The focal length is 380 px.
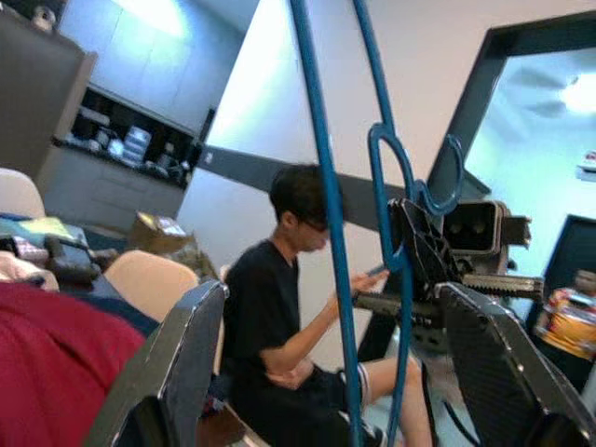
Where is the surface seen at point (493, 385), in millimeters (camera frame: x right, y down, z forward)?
(41, 35, 80)

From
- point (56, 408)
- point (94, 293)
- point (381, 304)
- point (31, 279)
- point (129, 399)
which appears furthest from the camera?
point (94, 293)

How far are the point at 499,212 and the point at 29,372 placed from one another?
1.400 ft

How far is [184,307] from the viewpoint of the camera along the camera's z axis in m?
0.087

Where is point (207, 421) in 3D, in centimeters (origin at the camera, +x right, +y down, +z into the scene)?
(-12.4, 26.8, 51.0)

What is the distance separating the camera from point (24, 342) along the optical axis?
1.218ft

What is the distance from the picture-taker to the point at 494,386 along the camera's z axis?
0.079m

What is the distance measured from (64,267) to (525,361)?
0.884m

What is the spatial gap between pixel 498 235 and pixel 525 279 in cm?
7.0

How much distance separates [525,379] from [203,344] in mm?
69

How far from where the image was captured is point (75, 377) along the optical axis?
1.223 ft

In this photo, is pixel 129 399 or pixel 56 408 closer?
pixel 129 399

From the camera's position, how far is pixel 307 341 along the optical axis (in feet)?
3.290

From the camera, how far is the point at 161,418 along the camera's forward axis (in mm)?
67

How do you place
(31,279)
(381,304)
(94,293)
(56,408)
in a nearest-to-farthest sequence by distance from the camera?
1. (381,304)
2. (56,408)
3. (31,279)
4. (94,293)

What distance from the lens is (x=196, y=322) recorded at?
0.086 m

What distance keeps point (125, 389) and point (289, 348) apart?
3.287ft

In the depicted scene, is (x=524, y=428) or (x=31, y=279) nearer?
(x=524, y=428)

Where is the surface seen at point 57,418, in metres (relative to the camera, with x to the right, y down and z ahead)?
(-0.216, 0.175, 0.338)

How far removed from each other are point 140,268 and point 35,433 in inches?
29.86

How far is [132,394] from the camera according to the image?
2.63 inches

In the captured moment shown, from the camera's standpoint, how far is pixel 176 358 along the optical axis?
0.074 meters

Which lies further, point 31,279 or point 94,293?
point 94,293
